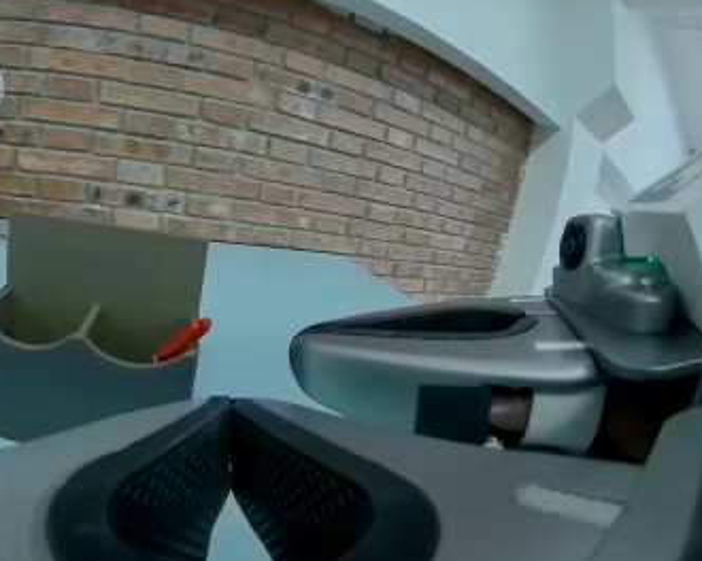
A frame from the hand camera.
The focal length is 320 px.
(1) If I'm looking through this camera, how far away is the surface at (x=305, y=43)?
Solution: 67.2 cm
(2) I want to know how far the surface at (x=496, y=281) is from the camera.
Solution: 147.9 cm
(3) Which is closest to the camera between the surface at (x=62, y=290) and the surface at (x=222, y=415)?
Solution: the surface at (x=222, y=415)
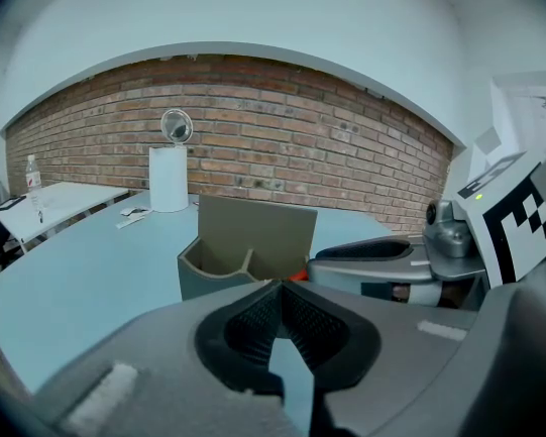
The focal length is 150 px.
(4) If I'm looking through this camera, how far away is the surface at (x=147, y=233)?
Solution: 32.9 cm
(5) I want to know how far the surface at (x=174, y=229) is from the camera.
Solution: 37.2 cm
(6) Which is closest to the camera between the surface at (x=192, y=224) and the surface at (x=294, y=205)?
Solution: the surface at (x=192, y=224)
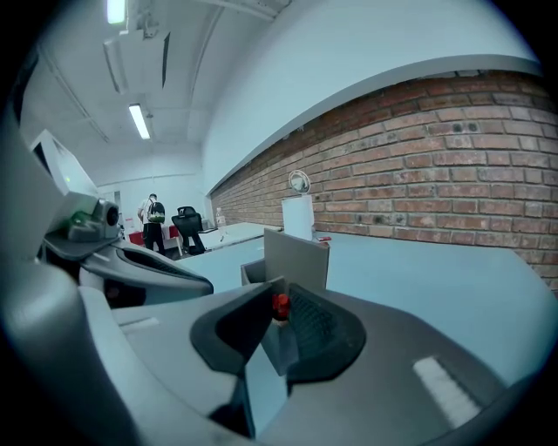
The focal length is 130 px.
(7) If I'm looking through this camera, how far away is the surface at (x=297, y=250)?
Solution: 16.1 cm
(8) I want to know how far the surface at (x=288, y=158) is from the camera.
Solution: 86.7 cm
(9) Which is closest to the camera between the surface at (x=178, y=270) and the surface at (x=369, y=179)?
Solution: the surface at (x=178, y=270)
